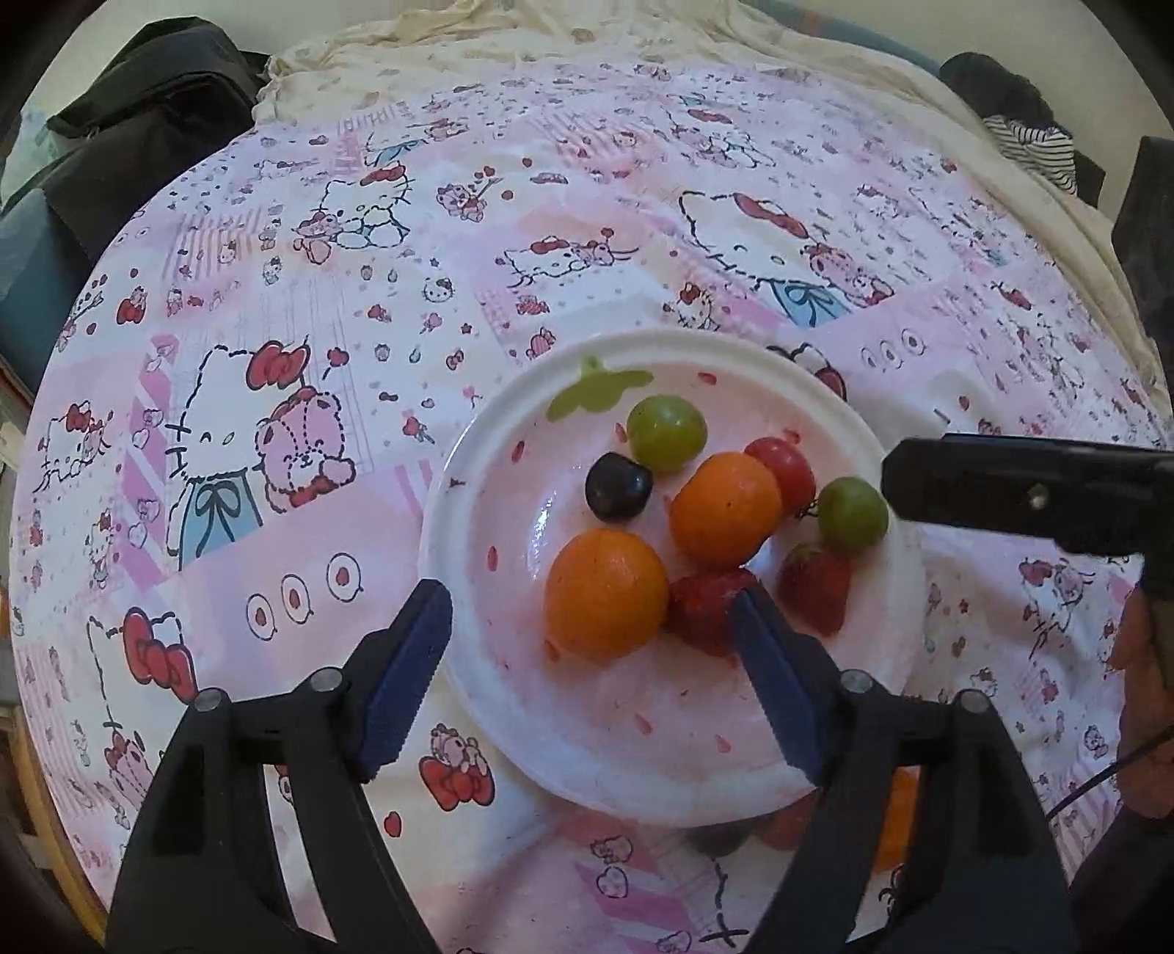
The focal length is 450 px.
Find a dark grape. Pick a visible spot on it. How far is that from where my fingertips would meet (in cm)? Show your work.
Where the fingertips would meet: pixel (589, 588), depth: about 13.1 cm
Dark grape: pixel (618, 486), depth: about 16.7 cm
Forward = object depth - fingertip depth = 16.7 - 13.1 = 3.6 cm
Right of the fingertips: about 1.1 cm
Down from the fingertips: about -2.9 cm
Distance = sqrt(forward^2 + right^2 + down^2) = sqrt(3.6^2 + 1.1^2 + (-2.9)^2) = 4.8 cm
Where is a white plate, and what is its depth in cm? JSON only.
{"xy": [514, 412], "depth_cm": 17.8}
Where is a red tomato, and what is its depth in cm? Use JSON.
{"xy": [784, 464], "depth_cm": 16.9}
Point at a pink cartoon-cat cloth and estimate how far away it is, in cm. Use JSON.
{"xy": [294, 368], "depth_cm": 18.4}
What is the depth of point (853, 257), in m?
0.246
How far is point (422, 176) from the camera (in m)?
0.280
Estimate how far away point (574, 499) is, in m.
0.180
